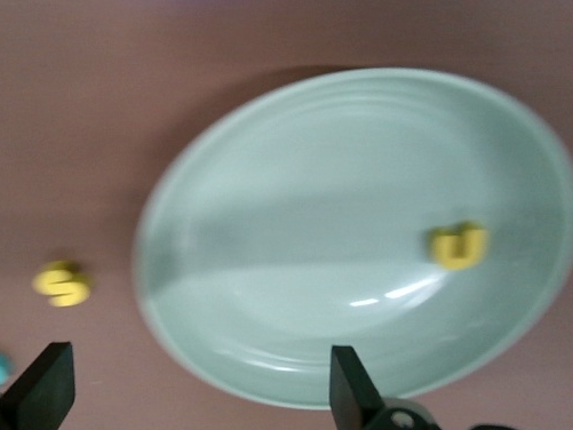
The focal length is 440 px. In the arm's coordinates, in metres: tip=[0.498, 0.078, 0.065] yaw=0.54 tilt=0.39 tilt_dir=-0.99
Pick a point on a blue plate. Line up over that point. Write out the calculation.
Blue plate: at (284, 248)
Going straight down, the gripper lands at: (209, 250)
Error right in the picture ≈ 0.037 m
Error up in the picture ≈ 0.000 m
Picture right, in the arm's axes = (cos(yaw), sin(yaw)) = (cos(0.54), sin(0.54)) = (0.858, 0.514)
Picture up, in the arm's axes = (-sin(yaw), cos(yaw)) = (-0.514, 0.858)
Move = error right * picture right + error up * picture up = 0.037 * (0.858, 0.514) + 0.000 * (-0.514, 0.858) = (0.032, 0.019) m
Target = tip + move = (0.498, 0.078) + (0.032, 0.019) = (0.530, 0.097) m
Distance to move = sqrt(0.032^2 + 0.019^2) = 0.037 m
Lined up before moving (within 0.02 m)? 0.037 >= 0.02, so no
